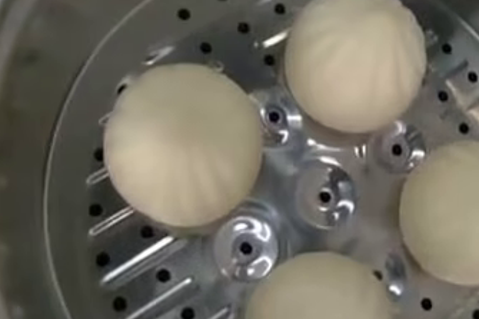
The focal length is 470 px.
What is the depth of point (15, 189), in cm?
18.8
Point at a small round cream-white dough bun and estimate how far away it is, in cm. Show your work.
Location: (185, 126)
Endpoints: (148, 215), (219, 73)
Span in pixels = √((219 − 148)² + (215 − 73)²) = 159 px
True span ≈ 7.1 cm
Distance = focal length × true span / span in pixels = 470 × 7.1 / 159 = 21.0 cm
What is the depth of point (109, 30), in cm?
23.4
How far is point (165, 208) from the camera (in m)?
0.206
